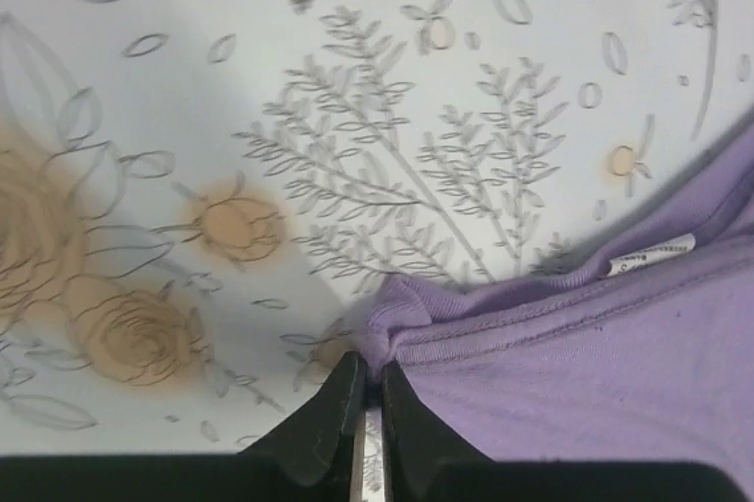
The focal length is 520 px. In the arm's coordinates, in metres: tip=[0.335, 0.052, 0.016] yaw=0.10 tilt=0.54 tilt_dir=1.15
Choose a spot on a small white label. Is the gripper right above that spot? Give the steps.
Small white label: at (683, 244)
Spot straight below the gripper: (369, 368)
Gap right in the picture ≈ 0.097 m
Gap up in the picture ≈ 0.031 m
Picture right, in the arm's axes = (cos(yaw), sin(yaw)) = (cos(0.10), sin(0.10)) = (0.995, 0.100)
Picture up, in the arm's axes = (-sin(yaw), cos(yaw)) = (-0.100, 0.995)
Move = gap right × picture right + gap up × picture up = 0.097 × (0.995, 0.100) + 0.031 × (-0.100, 0.995) = (0.093, 0.041) m
Goal = tip + move = (0.335, 0.052) + (0.093, 0.041) = (0.428, 0.093) m
Length of the move = √(0.093² + 0.041²) = 0.102 m
Lined up (within 0.02 m)? 0.102 ≥ 0.02, so no
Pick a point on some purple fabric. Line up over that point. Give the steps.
Purple fabric: at (673, 359)
Spot straight below the gripper: (369, 368)
Gap right in the picture ≈ 0.104 m
Gap up in the picture ≈ -0.010 m
Picture right, in the arm's axes = (cos(yaw), sin(yaw)) = (cos(0.10), sin(0.10)) = (0.995, 0.100)
Picture up, in the arm's axes = (-sin(yaw), cos(yaw)) = (-0.100, 0.995)
Move = gap right × picture right + gap up × picture up = 0.104 × (0.995, 0.100) + (-0.010) × (-0.100, 0.995) = (0.104, 0.000) m
Goal = tip + move = (0.335, 0.052) + (0.104, 0.000) = (0.439, 0.052) m
Length of the move = √(0.104² + 0.000²) = 0.104 m
Lined up before moving (within 0.02 m)? 0.104 ≥ 0.02, so no
